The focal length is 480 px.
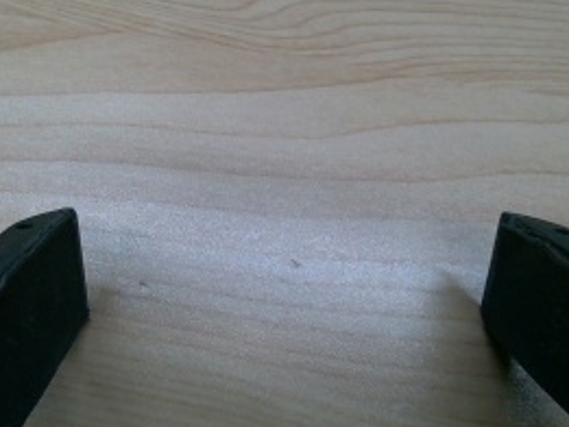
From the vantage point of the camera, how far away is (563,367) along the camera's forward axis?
7.4 centimetres

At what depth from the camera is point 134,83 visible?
0.124 metres

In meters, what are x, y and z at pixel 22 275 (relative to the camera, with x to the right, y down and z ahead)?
(-0.038, 0.009, 0.066)

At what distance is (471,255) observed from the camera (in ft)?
0.356

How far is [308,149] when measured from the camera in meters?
0.119

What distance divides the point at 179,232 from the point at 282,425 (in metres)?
0.046

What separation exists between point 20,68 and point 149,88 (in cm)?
3.7

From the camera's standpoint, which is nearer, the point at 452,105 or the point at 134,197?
the point at 134,197

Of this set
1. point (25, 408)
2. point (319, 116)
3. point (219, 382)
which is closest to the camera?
point (25, 408)

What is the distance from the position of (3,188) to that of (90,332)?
1.68 inches

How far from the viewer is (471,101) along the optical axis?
5.12 inches

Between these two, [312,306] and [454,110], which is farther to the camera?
[454,110]

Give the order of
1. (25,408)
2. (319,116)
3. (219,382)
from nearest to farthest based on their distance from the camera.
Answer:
1. (25,408)
2. (219,382)
3. (319,116)

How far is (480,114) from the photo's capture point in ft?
0.420

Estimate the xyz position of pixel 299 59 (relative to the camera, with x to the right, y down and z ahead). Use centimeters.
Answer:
(0.4, -4.3, 13.2)

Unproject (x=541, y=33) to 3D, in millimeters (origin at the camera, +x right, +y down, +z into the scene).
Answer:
(74, -52, 144)

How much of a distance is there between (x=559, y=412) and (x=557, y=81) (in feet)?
0.287

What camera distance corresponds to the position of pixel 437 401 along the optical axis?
93 millimetres

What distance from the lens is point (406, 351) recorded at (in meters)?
0.097

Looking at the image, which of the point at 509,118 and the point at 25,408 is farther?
the point at 509,118

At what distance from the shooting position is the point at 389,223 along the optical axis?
0.111 meters

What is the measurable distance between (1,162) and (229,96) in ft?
0.195
